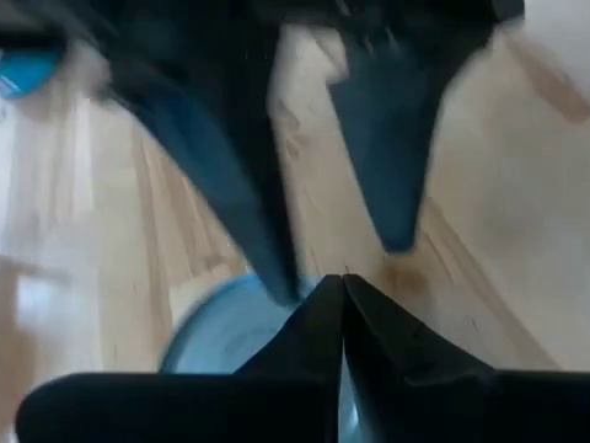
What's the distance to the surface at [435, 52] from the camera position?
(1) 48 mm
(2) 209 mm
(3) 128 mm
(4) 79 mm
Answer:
(3) 128 mm
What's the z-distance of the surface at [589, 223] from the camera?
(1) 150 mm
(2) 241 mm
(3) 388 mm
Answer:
(1) 150 mm
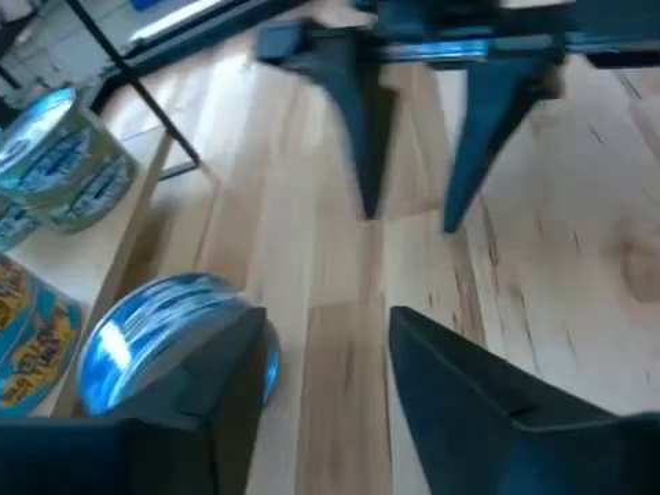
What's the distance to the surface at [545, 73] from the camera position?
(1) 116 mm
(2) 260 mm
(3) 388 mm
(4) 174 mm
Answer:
(4) 174 mm
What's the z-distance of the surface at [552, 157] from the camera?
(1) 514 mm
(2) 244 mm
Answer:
(2) 244 mm
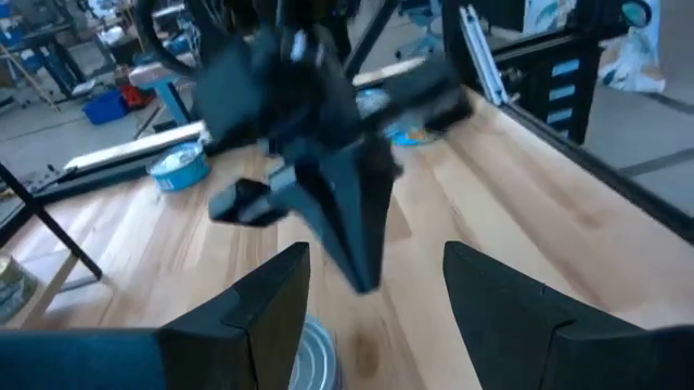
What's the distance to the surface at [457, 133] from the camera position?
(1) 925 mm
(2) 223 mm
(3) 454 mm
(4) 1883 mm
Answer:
(3) 454 mm
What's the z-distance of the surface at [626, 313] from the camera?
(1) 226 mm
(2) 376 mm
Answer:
(1) 226 mm
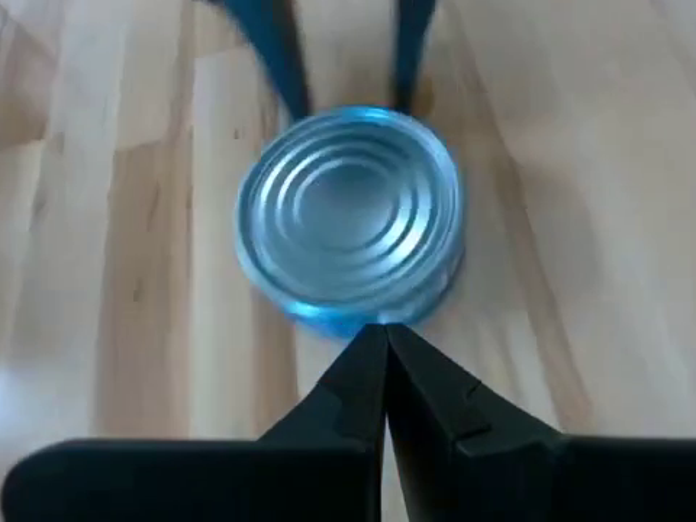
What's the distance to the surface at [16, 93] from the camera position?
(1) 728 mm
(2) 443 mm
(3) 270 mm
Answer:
(3) 270 mm
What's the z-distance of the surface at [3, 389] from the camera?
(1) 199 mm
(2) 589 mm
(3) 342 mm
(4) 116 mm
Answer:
(1) 199 mm
